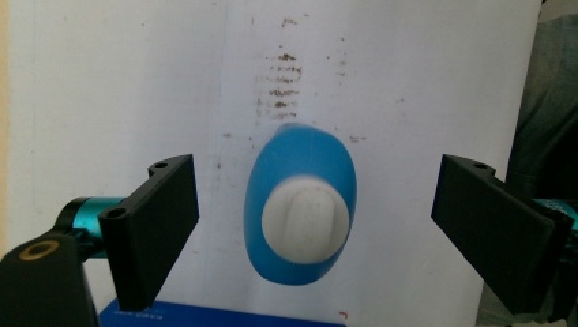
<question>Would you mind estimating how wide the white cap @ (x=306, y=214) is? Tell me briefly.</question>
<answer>Something like 3.2 cm.</answer>
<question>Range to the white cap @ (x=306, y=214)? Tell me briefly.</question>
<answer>Roughly 10.1 cm.</answer>
